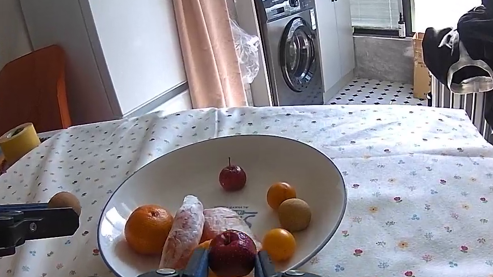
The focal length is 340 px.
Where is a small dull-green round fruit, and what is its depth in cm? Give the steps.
Location: (293, 212)
Edges: (291, 198), (298, 230)
Apparent span = √((298 − 291)² + (230 − 198)²) = 33 px
Real span ≈ 2.6 cm
Depth = focal length × real span / apparent span = 340 × 2.6 / 33 = 26.8 cm
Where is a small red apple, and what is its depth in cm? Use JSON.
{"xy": [232, 252], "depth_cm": 13.4}
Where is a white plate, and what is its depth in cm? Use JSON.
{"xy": [268, 158], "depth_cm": 34.5}
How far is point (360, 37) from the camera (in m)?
2.527
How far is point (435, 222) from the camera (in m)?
0.253
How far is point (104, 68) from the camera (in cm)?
101.5
